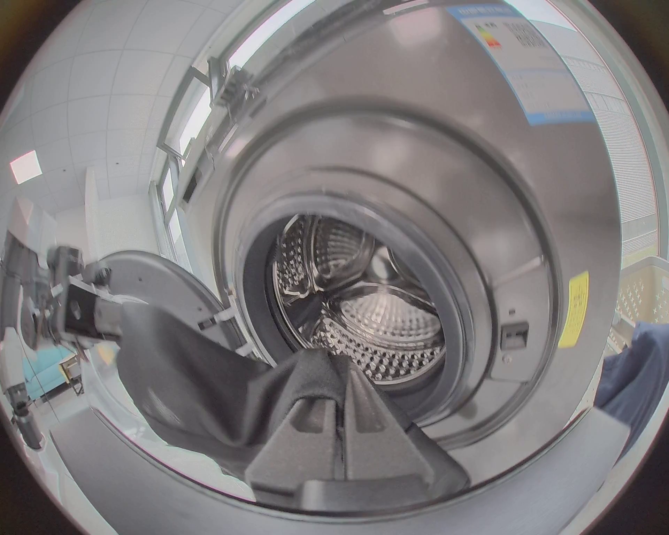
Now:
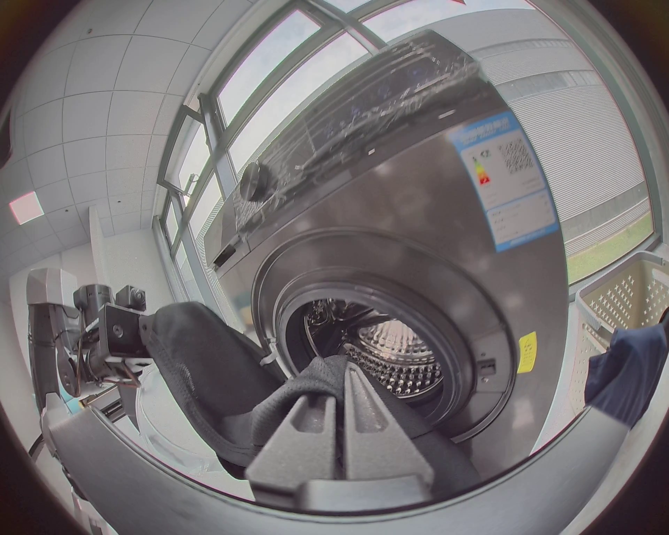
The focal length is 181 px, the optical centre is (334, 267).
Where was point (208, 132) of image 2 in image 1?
[213, 94]
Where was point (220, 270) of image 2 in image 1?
[188, 206]
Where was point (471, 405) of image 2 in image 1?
[478, 400]
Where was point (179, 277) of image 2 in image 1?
[170, 243]
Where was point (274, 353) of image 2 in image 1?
[233, 308]
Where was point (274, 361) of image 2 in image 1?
[232, 318]
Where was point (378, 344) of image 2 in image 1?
[362, 323]
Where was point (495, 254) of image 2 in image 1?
[528, 129]
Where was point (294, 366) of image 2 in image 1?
[251, 323]
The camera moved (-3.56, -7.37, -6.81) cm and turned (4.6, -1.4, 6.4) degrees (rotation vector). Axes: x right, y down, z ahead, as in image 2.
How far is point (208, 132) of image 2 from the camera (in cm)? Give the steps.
In image 1: (213, 94)
Lens distortion: too large to triangulate
Depth by eye ≈ 123.5 cm
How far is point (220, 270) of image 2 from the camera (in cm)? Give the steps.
In image 1: (188, 206)
Lens distortion: too large to triangulate
Depth by eye ≈ 37.8 cm
